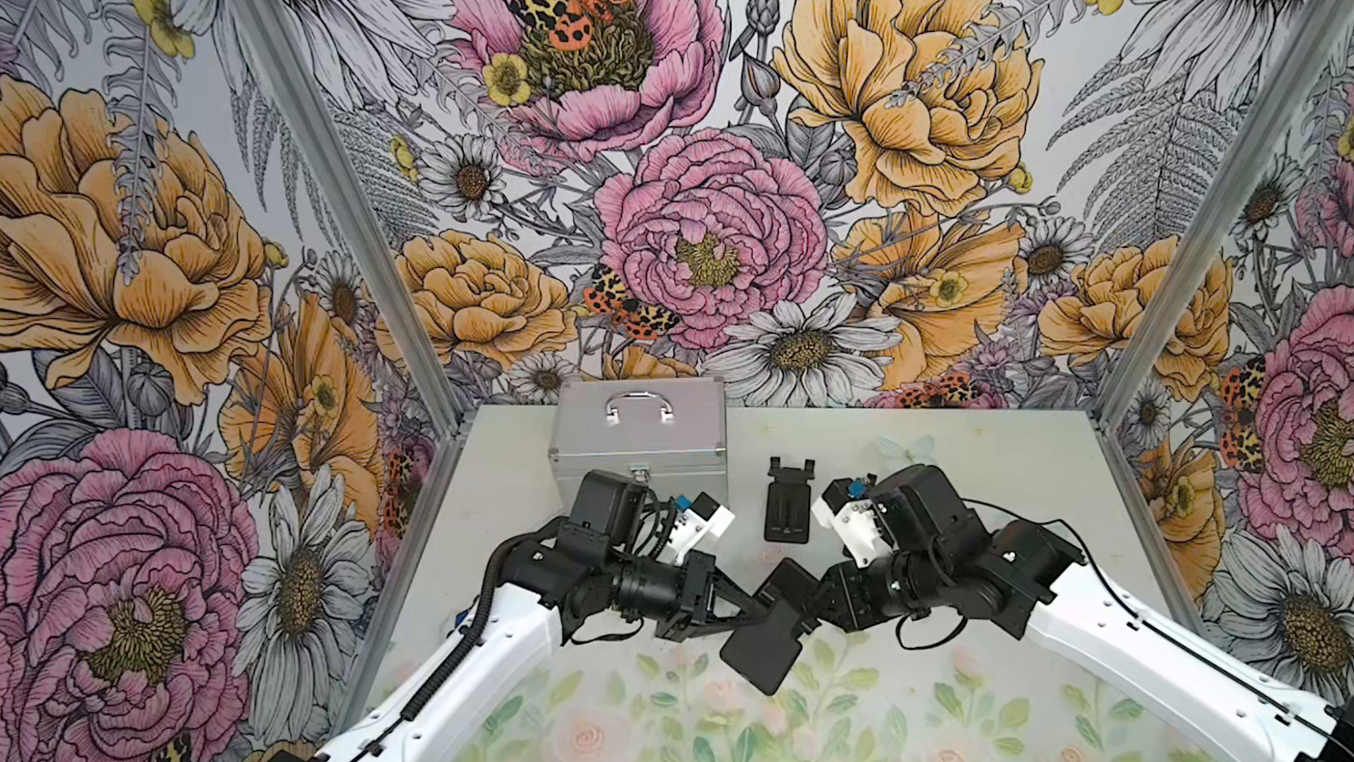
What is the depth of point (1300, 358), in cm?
84.4
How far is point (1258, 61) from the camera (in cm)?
84.7
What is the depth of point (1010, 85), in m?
0.863
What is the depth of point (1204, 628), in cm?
102.8
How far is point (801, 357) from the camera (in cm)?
118.9
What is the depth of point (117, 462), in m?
0.615
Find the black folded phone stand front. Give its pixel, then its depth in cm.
(789, 499), 102.9 cm
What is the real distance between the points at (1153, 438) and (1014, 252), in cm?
40.4
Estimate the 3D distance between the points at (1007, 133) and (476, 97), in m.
0.679
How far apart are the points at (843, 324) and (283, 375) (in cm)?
78.2
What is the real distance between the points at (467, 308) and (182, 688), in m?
0.647
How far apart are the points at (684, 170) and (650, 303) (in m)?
0.223
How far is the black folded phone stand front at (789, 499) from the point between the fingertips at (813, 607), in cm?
29.5
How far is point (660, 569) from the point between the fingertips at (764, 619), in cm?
12.2
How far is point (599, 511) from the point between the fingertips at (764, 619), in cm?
20.7
